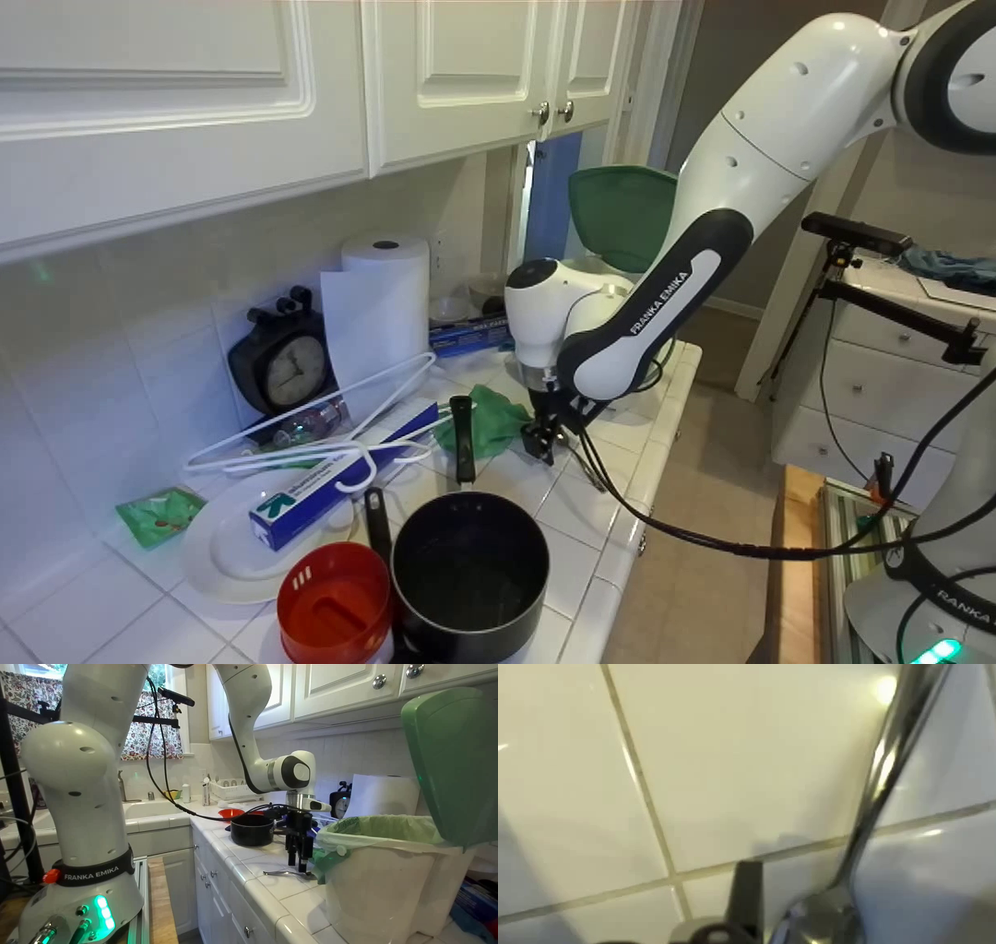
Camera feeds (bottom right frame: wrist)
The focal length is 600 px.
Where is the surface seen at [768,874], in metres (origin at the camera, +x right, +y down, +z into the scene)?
(0.007, 0.023, 0.199)

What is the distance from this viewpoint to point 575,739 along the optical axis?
0.697ft

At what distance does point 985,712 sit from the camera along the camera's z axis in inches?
6.48

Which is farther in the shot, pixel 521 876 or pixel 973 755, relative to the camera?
pixel 521 876

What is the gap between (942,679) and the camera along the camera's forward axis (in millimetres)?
166

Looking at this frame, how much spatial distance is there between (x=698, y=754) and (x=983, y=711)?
8.9cm

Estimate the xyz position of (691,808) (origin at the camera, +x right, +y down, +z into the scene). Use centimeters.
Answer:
(-1.8, 0.2, 20.3)

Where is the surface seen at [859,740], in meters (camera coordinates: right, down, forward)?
(0.034, -0.019, 0.179)

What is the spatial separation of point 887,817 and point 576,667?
11.4cm

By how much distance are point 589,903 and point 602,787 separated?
0.045m

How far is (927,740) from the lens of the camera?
17.2 centimetres

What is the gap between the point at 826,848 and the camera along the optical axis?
0.190 metres

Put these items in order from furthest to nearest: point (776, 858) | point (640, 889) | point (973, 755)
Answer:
point (640, 889) → point (776, 858) → point (973, 755)

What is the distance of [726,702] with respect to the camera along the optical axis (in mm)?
191

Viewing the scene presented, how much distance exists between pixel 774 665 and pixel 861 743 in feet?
0.117

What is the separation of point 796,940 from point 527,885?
109mm

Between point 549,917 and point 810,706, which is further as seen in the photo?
point 549,917

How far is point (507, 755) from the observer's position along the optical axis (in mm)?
223

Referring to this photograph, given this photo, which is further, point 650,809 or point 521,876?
point 521,876

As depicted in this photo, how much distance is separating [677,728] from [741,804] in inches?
1.29

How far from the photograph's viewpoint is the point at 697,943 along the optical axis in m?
0.118

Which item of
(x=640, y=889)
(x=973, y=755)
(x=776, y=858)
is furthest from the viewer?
(x=640, y=889)

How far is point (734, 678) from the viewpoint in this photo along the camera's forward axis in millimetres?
188
